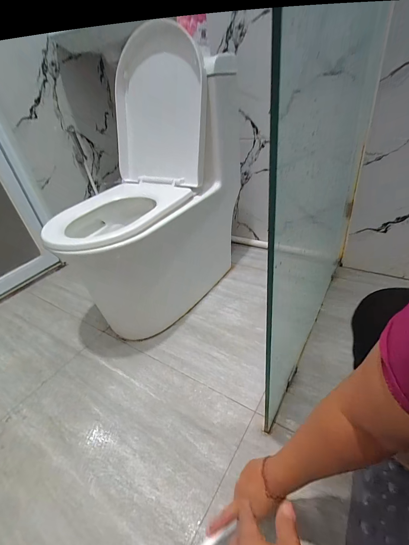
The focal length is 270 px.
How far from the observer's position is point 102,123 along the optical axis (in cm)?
129.4

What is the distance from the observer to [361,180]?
91.5 cm

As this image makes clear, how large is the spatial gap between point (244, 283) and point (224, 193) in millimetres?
433

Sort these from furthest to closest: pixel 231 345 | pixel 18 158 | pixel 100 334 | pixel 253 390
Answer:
pixel 18 158, pixel 100 334, pixel 231 345, pixel 253 390

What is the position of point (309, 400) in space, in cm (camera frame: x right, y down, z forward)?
(27.0, 32.8, 69.4)

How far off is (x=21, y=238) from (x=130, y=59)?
88.2cm

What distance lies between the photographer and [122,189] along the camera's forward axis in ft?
3.261

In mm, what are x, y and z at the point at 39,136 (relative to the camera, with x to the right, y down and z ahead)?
(-682, -563, 1121)

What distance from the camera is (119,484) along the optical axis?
1.934ft

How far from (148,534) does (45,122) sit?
138.0cm

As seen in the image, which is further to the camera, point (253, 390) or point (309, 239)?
point (309, 239)

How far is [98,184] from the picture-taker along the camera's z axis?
1355mm

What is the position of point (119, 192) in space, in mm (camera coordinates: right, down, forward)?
(-311, -293, 993)

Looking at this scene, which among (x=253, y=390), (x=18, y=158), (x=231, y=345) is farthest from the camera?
(x=18, y=158)

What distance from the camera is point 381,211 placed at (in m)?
0.946

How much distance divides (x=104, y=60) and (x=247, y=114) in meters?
0.635

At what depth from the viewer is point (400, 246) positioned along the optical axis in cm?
97.4

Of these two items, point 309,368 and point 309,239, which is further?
point 309,239

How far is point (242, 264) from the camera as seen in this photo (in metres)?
1.273

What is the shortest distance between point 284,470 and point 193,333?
536 millimetres

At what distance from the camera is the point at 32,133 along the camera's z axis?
3.602 ft

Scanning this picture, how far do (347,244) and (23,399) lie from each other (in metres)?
1.218

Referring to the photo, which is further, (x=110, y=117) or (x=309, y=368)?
(x=110, y=117)
